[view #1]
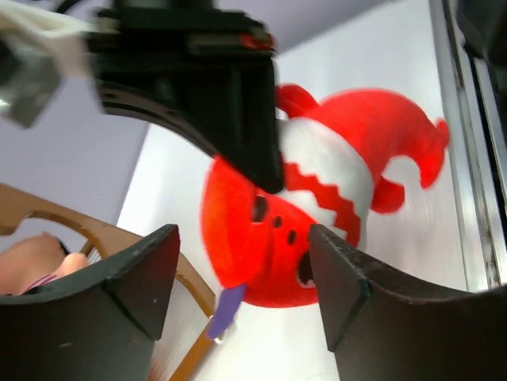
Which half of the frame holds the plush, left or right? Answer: right
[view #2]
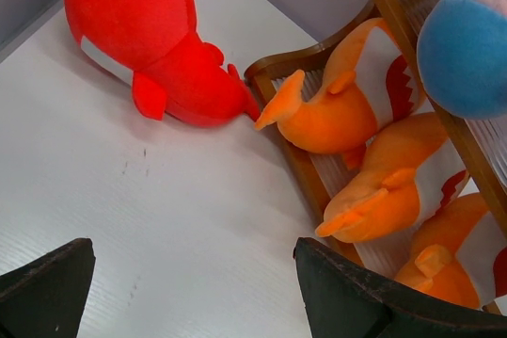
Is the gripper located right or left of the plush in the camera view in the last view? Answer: left
